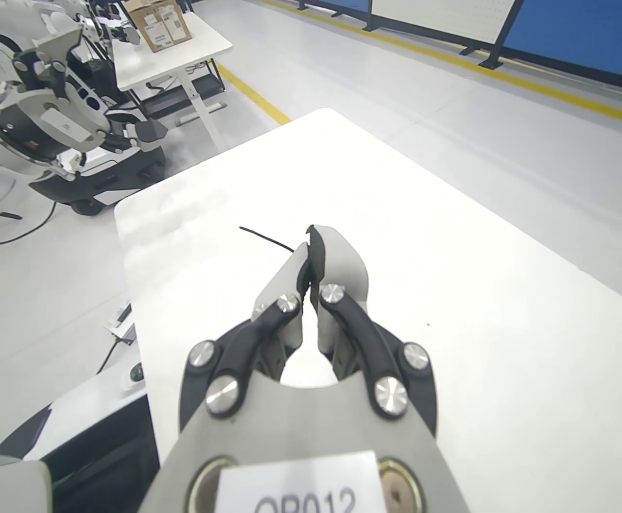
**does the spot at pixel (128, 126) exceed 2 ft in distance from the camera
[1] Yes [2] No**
2

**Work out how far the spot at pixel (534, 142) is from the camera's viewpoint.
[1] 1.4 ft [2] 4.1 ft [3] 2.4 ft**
2

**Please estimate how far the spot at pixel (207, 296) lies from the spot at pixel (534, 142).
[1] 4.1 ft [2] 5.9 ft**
2

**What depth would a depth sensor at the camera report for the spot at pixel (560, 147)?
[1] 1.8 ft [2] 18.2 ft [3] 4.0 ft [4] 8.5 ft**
3

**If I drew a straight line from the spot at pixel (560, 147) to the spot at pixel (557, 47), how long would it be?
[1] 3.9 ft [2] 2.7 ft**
2

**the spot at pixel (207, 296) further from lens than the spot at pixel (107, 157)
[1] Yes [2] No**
2

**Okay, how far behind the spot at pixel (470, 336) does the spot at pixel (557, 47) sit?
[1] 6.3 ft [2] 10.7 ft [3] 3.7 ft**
3

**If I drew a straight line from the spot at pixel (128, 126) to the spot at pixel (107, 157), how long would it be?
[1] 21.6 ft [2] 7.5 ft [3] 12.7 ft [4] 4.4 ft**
4

